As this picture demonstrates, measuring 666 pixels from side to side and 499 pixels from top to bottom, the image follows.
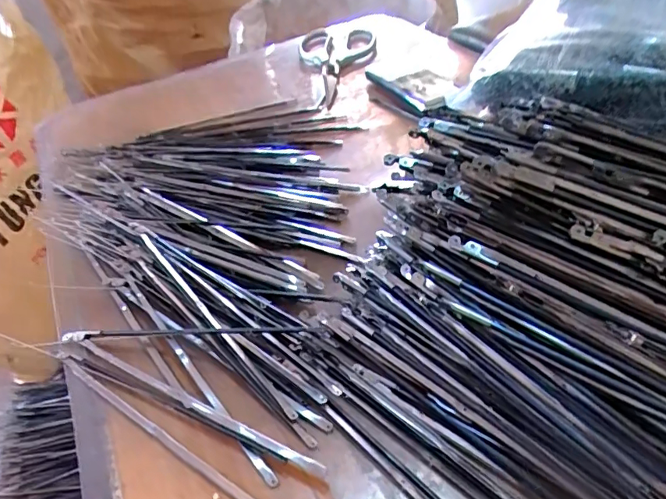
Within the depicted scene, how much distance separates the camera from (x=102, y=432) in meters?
0.270

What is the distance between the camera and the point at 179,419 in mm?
268

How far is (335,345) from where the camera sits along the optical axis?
0.283 metres

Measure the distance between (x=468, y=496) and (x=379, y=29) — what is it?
59.5cm

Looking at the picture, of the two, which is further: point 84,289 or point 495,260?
point 84,289

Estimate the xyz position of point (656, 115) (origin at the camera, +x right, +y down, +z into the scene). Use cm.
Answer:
(25.5, -10.6, 39.2)

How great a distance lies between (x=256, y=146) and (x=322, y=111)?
0.087m

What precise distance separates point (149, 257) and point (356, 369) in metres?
0.166

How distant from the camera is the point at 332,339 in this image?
11.24 inches

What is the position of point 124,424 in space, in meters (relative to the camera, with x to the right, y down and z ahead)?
(-0.114, 0.095, 0.271)

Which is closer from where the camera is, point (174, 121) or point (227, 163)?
point (227, 163)

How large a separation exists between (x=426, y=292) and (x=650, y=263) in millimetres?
104

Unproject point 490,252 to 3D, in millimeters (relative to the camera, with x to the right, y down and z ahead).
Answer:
(79, 1, 250)

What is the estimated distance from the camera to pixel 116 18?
35.63 inches

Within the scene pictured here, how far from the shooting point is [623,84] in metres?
0.396

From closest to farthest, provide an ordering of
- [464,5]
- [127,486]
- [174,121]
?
[127,486] → [174,121] → [464,5]

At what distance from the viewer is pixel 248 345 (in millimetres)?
283

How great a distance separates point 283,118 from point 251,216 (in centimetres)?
16.4

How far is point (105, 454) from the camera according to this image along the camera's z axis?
0.259m

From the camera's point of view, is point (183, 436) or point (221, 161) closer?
point (183, 436)

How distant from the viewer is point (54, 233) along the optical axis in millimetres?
398

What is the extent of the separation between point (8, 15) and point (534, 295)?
3.427 ft

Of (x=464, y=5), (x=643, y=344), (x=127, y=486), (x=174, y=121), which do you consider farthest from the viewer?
(x=464, y=5)
